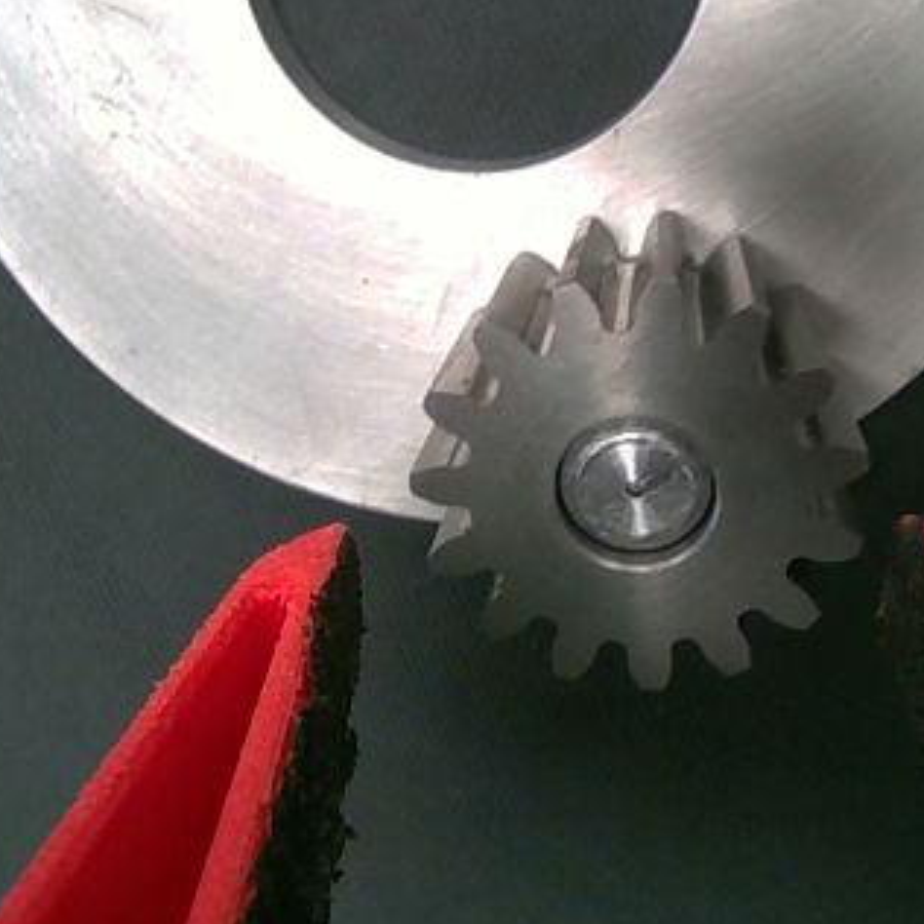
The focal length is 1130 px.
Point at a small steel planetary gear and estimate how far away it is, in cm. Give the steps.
Pixel: (644, 448)
Opposite edges: (546, 619), (761, 288)
Size in the image = sqrt((761 - 546)^2 + (619 - 288)^2) = 395 px
Actual size ≈ 3.7 cm
Depth = focal length * actual size / size in the image = 1130 * 3.7 / 395 = 10.6 cm
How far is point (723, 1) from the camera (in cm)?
11.7
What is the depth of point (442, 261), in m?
0.128
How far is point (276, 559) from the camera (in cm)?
9.0
